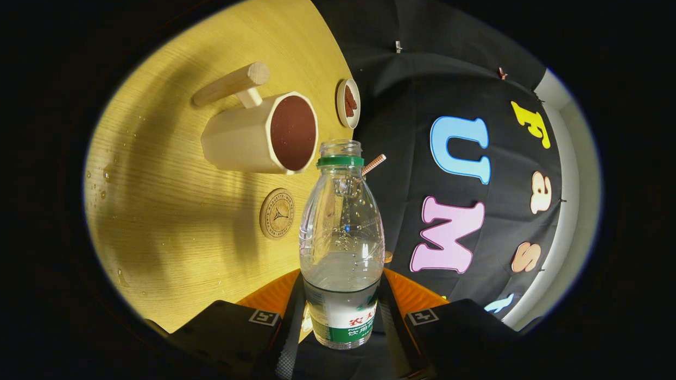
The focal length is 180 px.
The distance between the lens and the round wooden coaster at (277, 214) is eleven inches.
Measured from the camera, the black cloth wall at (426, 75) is twenty-six inches away.
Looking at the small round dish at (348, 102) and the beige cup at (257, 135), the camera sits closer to the beige cup.
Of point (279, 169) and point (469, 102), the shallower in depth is point (279, 169).
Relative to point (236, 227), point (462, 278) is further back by thirteen inches.
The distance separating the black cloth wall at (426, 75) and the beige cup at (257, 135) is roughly thirty-eight inches.
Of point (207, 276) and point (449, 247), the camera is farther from point (449, 247).
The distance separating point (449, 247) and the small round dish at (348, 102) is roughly twenty-nine inches.
